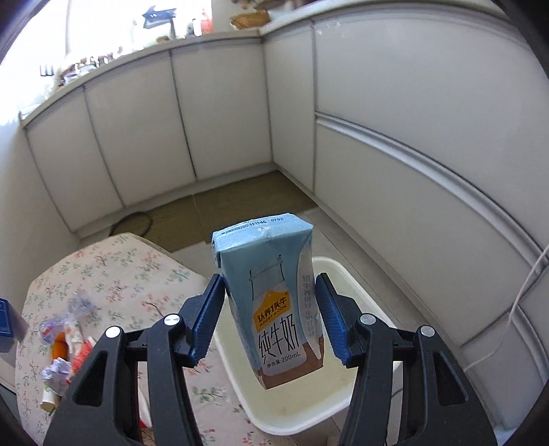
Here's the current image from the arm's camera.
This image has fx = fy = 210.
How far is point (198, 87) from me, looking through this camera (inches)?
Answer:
27.7
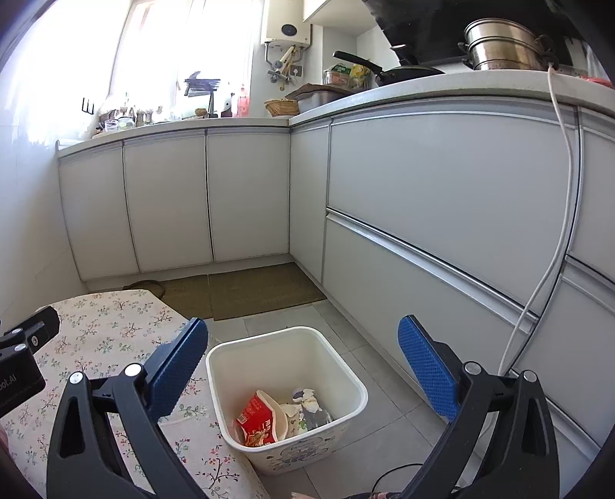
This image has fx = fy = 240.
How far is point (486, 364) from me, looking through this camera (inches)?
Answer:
12.1
